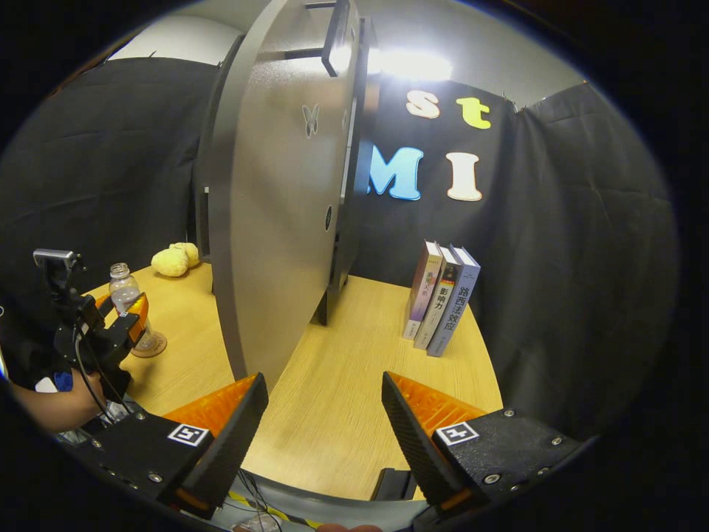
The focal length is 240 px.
Input: So which is further, point 224,369 or the grey cabinet door at pixel 279,222?
Output: point 224,369
Input: Say the depth of point 317,228. (in cm) Leave out the unit.
Output: 31.6
Input: How far off is point 177,177 from whoever took this picture, in cm? Leave out the unit.
Output: 85.7
Input: How far is point 183,194 from where the picture was taken, in cm? Leave out the unit.
Output: 92.2
Input: What's the z-distance of point 323,230 from the camera, in cm? Leave out the unit.
Output: 36.2
